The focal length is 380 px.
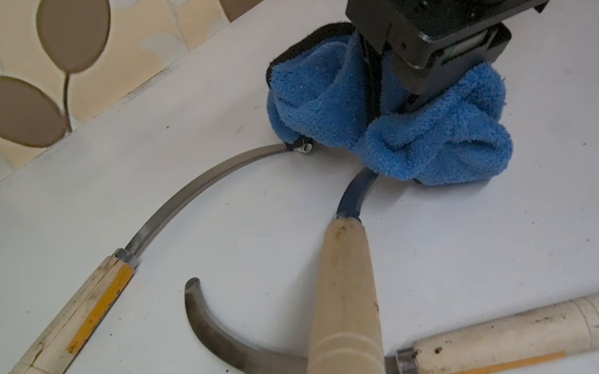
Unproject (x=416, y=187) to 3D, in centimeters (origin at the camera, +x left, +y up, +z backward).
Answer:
(-8.5, -0.1, -26.6)

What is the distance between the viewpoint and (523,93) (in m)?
0.30

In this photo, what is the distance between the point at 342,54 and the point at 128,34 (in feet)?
1.25

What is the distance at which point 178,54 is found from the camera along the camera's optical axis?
59.9 centimetres

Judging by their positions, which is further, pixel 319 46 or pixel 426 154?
pixel 319 46

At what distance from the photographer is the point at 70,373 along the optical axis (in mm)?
248

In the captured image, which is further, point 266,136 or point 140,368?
point 266,136

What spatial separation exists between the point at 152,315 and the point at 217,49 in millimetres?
390

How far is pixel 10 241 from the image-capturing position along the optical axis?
37.7 centimetres

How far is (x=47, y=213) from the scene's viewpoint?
39.3 cm

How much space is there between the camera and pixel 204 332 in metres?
0.23

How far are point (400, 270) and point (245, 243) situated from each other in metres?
0.12

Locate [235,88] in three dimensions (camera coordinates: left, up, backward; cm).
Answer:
(6.8, 10.0, -46.0)

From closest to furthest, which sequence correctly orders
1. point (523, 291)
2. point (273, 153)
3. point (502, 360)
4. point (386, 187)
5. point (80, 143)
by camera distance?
point (502, 360), point (523, 291), point (386, 187), point (273, 153), point (80, 143)

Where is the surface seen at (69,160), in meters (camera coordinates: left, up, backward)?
(0.244, 0.023, -0.455)

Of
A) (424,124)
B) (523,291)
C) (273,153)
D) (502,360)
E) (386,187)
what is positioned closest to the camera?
(502,360)

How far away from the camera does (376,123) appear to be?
0.783 ft

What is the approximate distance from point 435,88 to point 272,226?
0.482 feet

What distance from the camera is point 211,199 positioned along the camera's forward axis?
32.8 cm

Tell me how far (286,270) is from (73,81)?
41.1 cm

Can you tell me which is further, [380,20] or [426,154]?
[426,154]

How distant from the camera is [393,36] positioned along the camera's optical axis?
169 mm

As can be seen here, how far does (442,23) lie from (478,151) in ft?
0.30
